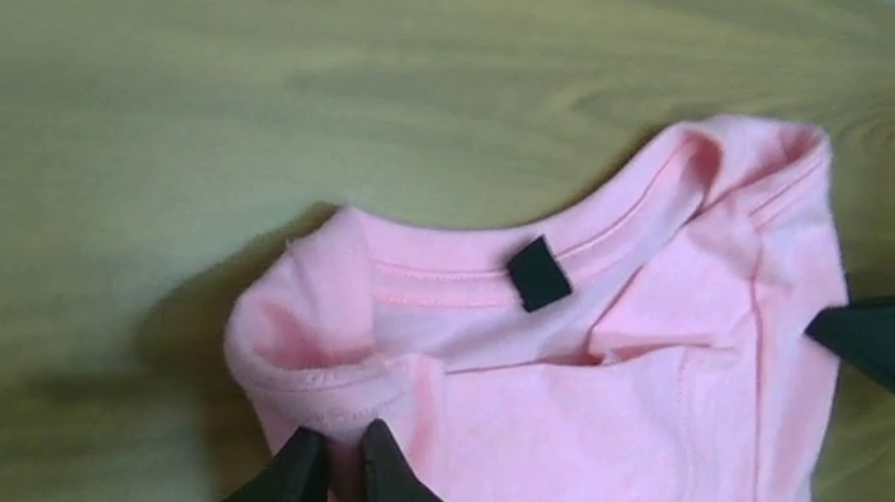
Dragging the pink cloth at 639,421 to the left in the image: toward the centre or away from the centre? Toward the centre
If the pink cloth at 639,421 were pushed sideways toward the image's nearest edge, would it go right or left? Right
From the camera's view, does the dark neck tag at 540,281 add to the count of things on the gripper's left side? No
